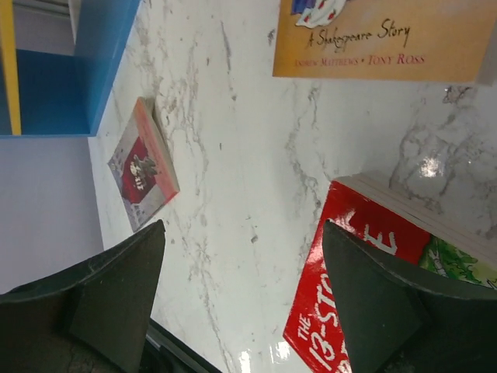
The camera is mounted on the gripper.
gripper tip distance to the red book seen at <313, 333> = 3.7 in.
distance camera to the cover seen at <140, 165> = 16.5 in.
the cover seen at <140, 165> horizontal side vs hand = Left.
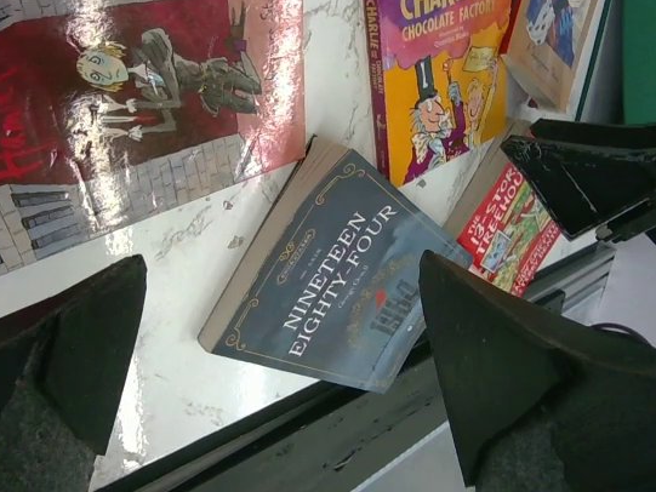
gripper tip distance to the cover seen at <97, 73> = 4.5 in.
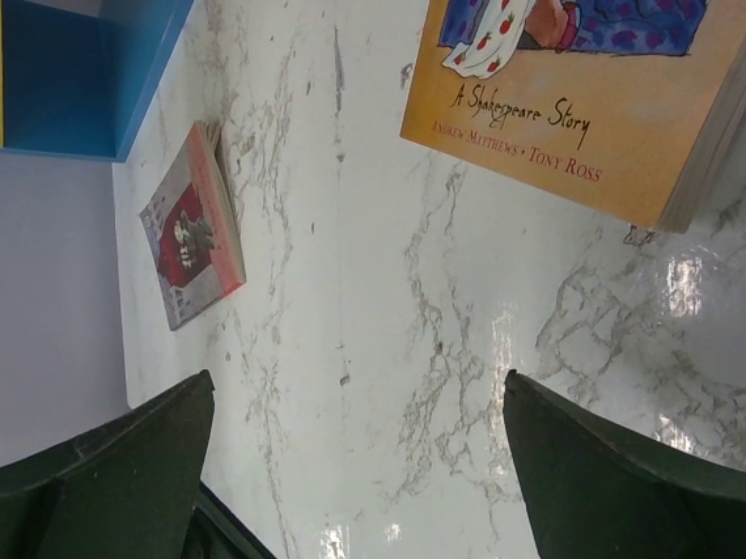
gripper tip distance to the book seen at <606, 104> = 4.0 in.
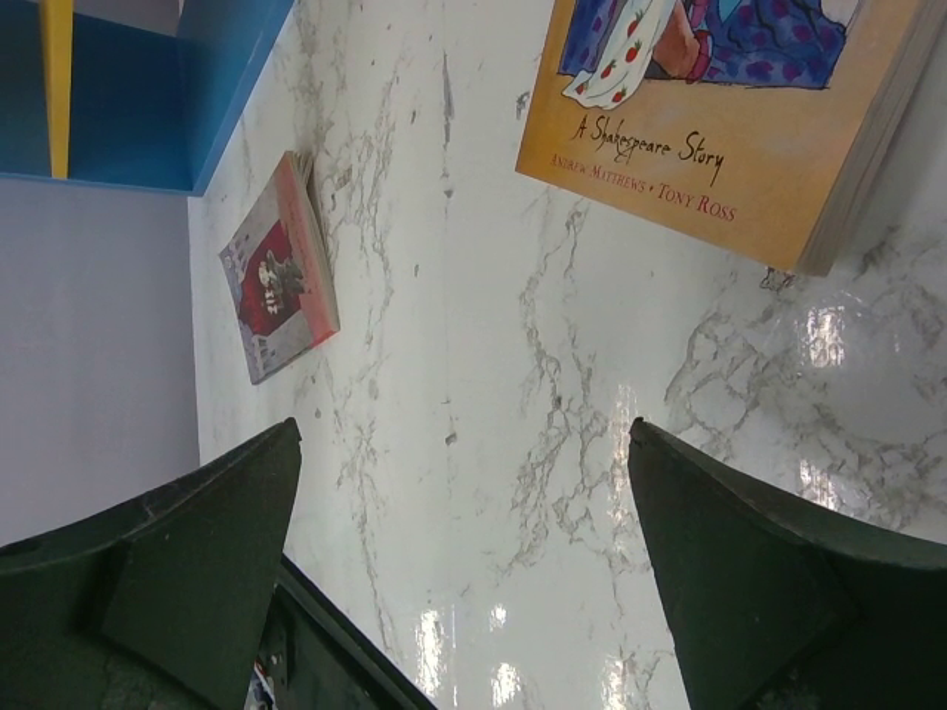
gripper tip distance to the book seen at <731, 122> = 4.1 in.
